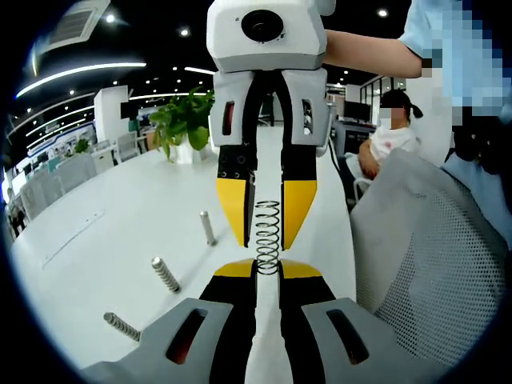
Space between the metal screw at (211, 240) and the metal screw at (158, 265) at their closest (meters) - 0.085m
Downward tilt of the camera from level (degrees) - 28°
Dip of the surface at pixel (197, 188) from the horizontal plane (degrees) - 0°
